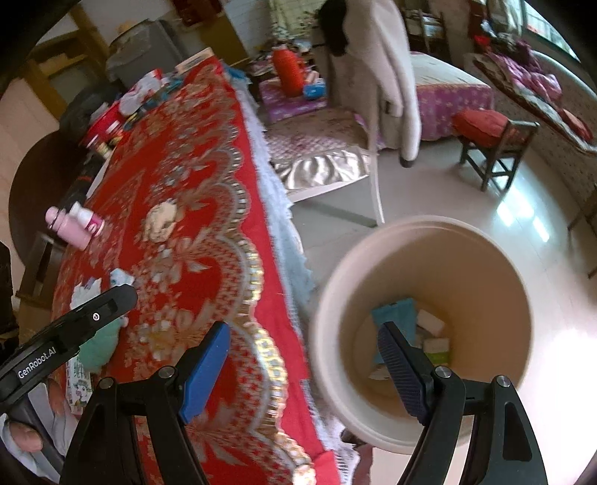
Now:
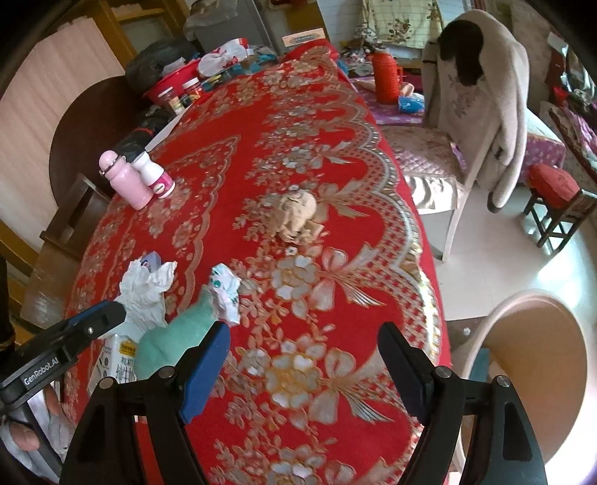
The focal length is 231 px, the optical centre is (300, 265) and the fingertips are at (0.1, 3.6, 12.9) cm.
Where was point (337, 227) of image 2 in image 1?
[188, 220]
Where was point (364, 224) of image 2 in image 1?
[205, 211]
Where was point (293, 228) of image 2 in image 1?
[155, 231]
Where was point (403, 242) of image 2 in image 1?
[228, 215]
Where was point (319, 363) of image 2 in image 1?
[173, 322]
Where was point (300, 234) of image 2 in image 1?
[160, 233]
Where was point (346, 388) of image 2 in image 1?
[188, 338]
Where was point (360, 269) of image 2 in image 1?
[198, 246]
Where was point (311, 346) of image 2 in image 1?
[169, 311]
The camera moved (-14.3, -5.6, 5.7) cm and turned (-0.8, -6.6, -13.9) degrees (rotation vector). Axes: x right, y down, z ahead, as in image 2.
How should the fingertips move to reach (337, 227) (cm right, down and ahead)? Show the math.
In image 1: (188, 220)
Lens distortion: too large to triangulate
Depth by eye ≈ 24.9 cm
Right of the camera = (x - centre x) × depth / focal length = (337 - 300) × 24.9 / 231 = 4.0 cm
Down from the camera = (y - centre y) × depth / focal length = (227 - 265) × 24.9 / 231 = -4.1 cm
Offset = (right, down, depth) - fingertips = (4.0, -4.1, 24.9) - (0.1, 3.6, 12.9) = (3.9, -7.7, 12.0) cm
Between the fingers? no
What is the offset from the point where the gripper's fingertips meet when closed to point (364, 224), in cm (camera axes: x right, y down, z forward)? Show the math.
In image 1: (205, 211)
Lens distortion: too large to triangulate
Depth by eye ≈ 24.0 cm
Right of the camera ≈ 7.0 cm
Down from the camera ≈ -4.4 cm
Offset = (right, down, depth) - fingertips = (7.0, -4.4, 24.0) - (0.1, 3.6, 12.9) = (6.9, -8.0, 11.1) cm
Between the fingers? no
